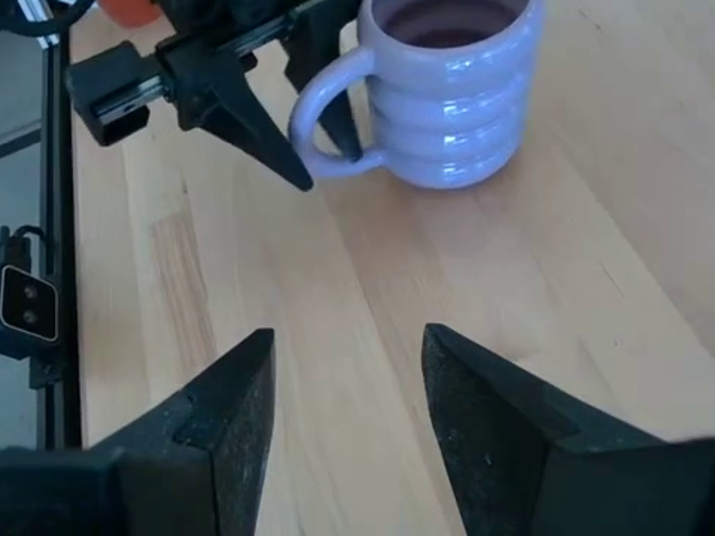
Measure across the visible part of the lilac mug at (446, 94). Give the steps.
True span ≈ 11.4 cm
Edges: (301, 94), (528, 94)
Apparent span = 528 - 301 = 227 px
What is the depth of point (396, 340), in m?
0.27
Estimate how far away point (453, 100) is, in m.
0.23
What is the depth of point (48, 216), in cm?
37.9
